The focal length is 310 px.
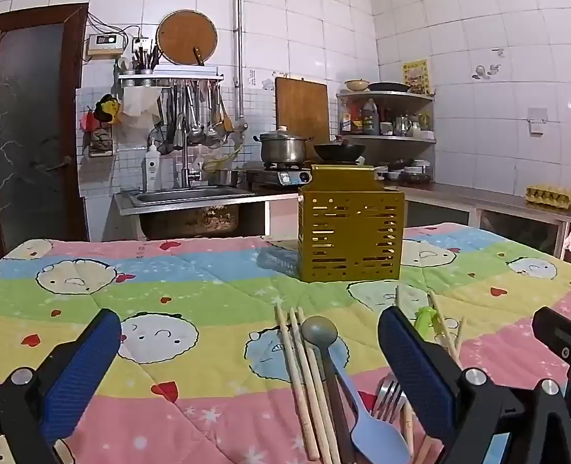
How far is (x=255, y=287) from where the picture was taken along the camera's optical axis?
423mm

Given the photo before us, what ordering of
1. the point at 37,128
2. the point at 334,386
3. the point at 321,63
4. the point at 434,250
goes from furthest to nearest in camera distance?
the point at 321,63 → the point at 37,128 → the point at 434,250 → the point at 334,386

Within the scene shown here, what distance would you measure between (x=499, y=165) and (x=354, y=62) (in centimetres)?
137.1

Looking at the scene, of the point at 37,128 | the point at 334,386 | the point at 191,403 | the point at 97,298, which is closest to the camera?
the point at 191,403

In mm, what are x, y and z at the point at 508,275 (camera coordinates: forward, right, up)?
(407, 362, -70)

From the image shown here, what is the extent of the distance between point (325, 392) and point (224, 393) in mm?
79

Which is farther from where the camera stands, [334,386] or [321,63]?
[321,63]

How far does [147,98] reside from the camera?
53.47 inches

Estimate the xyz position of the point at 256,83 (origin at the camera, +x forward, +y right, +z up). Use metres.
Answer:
(1.818, -0.164, 0.936)

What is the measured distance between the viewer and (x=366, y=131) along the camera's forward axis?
2.174 meters

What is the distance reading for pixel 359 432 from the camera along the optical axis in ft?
0.588

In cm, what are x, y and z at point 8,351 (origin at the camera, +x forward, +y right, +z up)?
(20.2, -27.0, -12.4)

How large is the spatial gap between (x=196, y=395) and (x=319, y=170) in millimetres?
376

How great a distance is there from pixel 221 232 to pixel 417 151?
67.83 inches

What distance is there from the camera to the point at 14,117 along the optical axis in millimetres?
1103

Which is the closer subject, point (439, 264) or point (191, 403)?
point (191, 403)

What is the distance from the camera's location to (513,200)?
1.427 m

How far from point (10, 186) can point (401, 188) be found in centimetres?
224.5

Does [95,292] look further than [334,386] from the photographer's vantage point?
Yes

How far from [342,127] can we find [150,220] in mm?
1586

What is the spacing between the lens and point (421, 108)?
6.922ft

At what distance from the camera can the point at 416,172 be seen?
79.48 inches

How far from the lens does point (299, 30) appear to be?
190.6 cm
